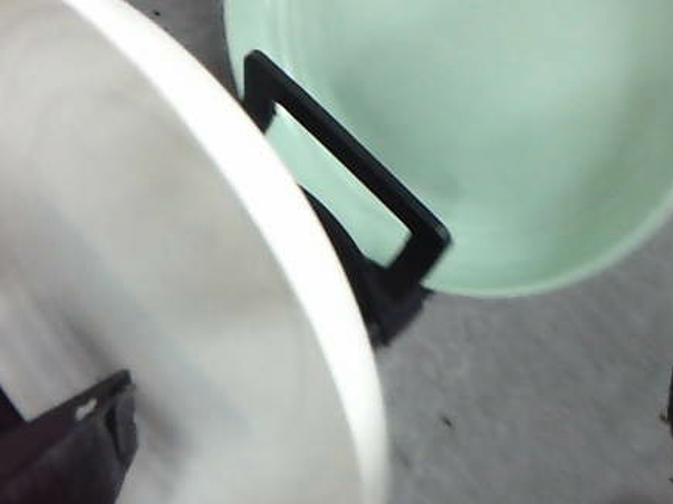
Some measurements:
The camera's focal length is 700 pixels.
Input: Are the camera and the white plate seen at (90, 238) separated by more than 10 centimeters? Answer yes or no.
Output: yes
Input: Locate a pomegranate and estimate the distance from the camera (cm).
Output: no pomegranate in this image
